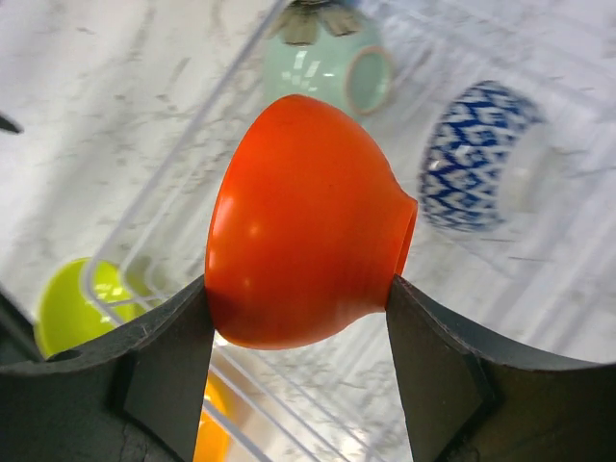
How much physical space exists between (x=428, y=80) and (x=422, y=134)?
0.191 feet

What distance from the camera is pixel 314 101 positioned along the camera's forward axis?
0.482 feet

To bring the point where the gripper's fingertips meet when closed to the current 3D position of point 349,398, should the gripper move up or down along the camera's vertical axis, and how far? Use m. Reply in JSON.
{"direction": "down", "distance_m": 0.136}

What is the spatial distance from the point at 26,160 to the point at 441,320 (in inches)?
22.55

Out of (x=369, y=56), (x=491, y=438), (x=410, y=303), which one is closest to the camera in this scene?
(x=491, y=438)

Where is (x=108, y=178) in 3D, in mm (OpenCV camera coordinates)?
(-240, -65, 453)

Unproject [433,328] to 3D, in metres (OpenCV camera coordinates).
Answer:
(0.031, 0.024, 0.092)

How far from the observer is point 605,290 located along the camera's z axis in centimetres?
31.7

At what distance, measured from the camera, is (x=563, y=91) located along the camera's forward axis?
350mm

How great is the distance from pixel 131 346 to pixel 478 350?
0.073 m

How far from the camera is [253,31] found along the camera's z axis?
43.9cm

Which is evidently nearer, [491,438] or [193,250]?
[491,438]

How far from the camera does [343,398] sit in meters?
0.352

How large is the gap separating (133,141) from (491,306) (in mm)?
431

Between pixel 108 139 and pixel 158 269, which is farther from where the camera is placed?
pixel 108 139

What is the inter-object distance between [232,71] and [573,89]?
348mm

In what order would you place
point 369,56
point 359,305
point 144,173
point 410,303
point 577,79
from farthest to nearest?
point 144,173 → point 577,79 → point 369,56 → point 359,305 → point 410,303

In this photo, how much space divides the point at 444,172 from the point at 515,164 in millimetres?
44

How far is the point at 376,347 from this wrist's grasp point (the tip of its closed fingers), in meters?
0.232

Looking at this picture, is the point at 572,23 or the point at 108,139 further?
the point at 108,139

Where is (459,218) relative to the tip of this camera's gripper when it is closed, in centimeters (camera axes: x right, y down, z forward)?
(11.2, -3.1, 12.1)

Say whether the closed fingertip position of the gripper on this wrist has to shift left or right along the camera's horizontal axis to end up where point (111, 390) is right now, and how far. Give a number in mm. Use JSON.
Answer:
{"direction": "left", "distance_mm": 33}

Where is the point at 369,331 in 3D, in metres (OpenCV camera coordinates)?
(0.059, 0.094, 0.356)

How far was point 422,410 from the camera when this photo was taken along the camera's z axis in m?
0.102

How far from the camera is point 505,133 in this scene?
9.40 inches

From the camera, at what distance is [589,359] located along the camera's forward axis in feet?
1.024

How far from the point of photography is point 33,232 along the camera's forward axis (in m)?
0.467
